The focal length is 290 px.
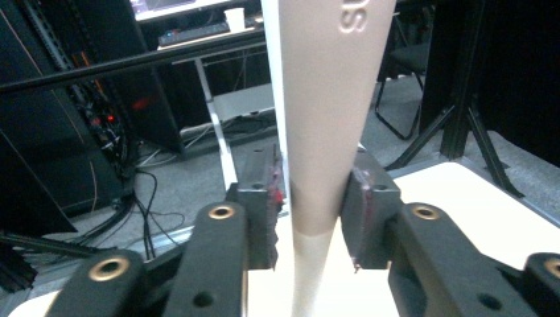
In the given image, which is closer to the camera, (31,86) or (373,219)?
(373,219)

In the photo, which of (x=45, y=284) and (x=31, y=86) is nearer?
(x=31, y=86)

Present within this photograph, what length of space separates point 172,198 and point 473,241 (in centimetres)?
138.9

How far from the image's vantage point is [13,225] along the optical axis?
1189 mm

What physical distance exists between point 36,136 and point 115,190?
40.5cm

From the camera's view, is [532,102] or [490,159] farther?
[490,159]

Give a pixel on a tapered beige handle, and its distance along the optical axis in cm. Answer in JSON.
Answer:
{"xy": [326, 112], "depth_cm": 6.8}

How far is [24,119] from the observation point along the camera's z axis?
1179 millimetres

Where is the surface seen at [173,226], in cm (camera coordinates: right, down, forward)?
(-50.0, 31.8, 134.4)

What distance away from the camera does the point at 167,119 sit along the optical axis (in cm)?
157.0

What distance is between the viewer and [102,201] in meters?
1.452

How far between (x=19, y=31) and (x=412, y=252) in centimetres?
150.0

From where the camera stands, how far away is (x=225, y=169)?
1583 millimetres

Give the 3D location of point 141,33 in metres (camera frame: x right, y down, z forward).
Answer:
(-0.642, -0.582, 1.324)

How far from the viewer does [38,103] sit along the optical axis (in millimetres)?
1168

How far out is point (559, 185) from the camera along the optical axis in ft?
4.101

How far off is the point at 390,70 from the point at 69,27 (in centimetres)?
217.6

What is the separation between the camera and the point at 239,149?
1.824 meters
